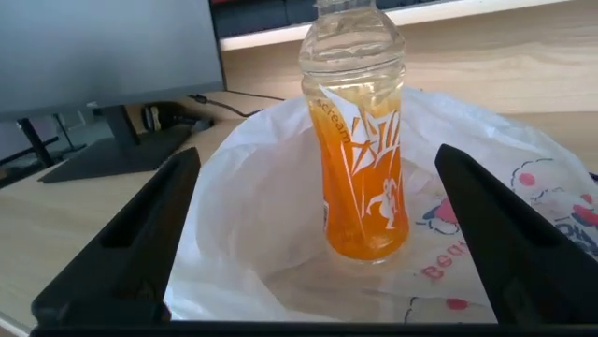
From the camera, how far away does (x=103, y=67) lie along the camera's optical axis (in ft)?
1.758

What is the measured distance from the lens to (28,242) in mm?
402

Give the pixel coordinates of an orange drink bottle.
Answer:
[363,173]

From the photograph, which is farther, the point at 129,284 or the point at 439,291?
the point at 439,291

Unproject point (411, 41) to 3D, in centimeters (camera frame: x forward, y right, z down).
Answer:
(49.1, 18.2, -20.7)

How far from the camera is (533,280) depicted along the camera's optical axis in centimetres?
7.1

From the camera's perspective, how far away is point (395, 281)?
232mm

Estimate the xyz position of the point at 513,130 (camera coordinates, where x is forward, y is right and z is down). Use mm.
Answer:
(256, 181, -33)

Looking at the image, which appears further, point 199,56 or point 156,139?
point 156,139

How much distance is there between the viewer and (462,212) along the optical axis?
10.3cm

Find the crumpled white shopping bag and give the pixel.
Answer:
(249,238)

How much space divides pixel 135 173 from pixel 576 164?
58.2 centimetres

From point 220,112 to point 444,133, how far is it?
52.9 cm

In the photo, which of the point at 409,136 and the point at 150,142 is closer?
the point at 409,136

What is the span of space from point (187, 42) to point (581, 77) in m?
0.588

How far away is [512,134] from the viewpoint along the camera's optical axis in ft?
0.844

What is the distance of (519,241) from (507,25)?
48.8cm

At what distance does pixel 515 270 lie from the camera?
0.077 m

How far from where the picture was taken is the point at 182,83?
0.513 m
